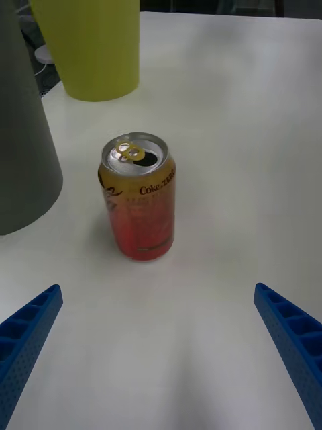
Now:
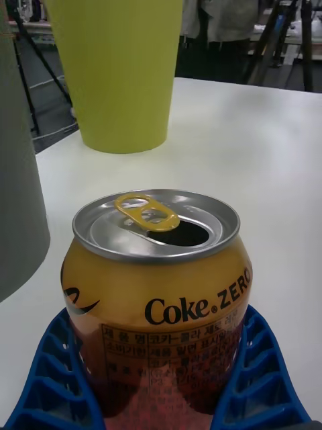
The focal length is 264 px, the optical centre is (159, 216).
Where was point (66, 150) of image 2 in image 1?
[53, 103]
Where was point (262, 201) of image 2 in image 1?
[218, 130]
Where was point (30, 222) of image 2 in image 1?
[50, 161]
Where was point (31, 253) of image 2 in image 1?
[53, 183]
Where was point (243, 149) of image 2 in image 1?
[206, 86]
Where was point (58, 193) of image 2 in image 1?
[57, 140]
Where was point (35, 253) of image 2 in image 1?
[56, 183]
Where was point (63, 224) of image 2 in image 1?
[68, 164]
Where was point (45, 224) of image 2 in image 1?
[58, 163]
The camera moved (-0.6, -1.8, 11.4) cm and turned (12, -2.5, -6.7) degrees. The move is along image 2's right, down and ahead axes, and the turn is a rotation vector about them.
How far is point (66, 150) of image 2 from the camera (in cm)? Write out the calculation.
In image 1: (53, 103)
Lens distortion: small
Corrected for the turn = (53, 103) rotated by (-12, 2.5, 6.7) degrees = (82, 155)
Parallax in x = 82 - 66 = 16 px
Pixels from centre = 82 - 159 = -77 px
Depth = (focal length * move right - pixels from centre * move ahead) / parallax = (264 * (-0.6) - (-77) * 11.4) / 16 = (-158.4 - (-877.8)) / 16 = 719.4 / 16 = 45.0 cm
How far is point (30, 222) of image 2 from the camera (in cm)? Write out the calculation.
In image 1: (50, 161)
Lens distortion: small
Corrected for the turn = (50, 161) rotated by (-12, 2.5, 6.7) degrees = (69, 206)
Parallax in x = 69 - 30 = 39 px
Pixels from centre = 69 - 159 = -90 px
Depth = (focal length * move right - pixels from centre * move ahead) / parallax = (264 * (-0.6) - (-90) * 11.4) / 39 = (-158.4 - (-1026)) / 39 = 867.6 / 39 = 22.2 cm
